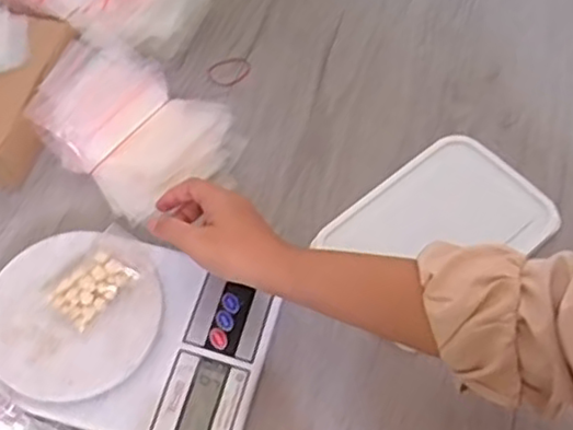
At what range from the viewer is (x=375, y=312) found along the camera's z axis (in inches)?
18.00

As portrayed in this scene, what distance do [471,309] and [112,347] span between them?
0.852ft

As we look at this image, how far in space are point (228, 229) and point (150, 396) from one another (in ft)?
0.44

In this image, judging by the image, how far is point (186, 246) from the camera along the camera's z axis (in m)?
0.50

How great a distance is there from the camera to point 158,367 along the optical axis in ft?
1.69

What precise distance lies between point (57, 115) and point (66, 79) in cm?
3.4

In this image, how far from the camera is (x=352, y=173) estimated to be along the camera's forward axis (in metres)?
0.63

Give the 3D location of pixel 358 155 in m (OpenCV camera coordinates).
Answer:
(0.065, -0.053, 0.637)

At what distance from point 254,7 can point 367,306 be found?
15.41 inches

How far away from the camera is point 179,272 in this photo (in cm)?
55.2

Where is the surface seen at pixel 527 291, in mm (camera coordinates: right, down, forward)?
(136, 43, 400)

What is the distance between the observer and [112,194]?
0.60 m

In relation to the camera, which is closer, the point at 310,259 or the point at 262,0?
the point at 310,259

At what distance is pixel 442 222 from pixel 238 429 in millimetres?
239

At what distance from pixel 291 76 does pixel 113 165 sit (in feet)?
0.63

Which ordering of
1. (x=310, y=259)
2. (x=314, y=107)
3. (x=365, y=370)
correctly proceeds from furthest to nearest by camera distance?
(x=314, y=107), (x=365, y=370), (x=310, y=259)

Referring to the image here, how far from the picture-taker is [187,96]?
67.5 centimetres

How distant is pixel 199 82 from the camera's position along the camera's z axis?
0.69 m

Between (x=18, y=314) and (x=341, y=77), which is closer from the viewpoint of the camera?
(x=18, y=314)

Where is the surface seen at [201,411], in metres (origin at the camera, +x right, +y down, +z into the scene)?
(-0.061, 0.141, 0.505)

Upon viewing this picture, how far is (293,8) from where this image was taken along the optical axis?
0.71 metres

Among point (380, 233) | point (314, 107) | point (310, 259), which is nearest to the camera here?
point (310, 259)
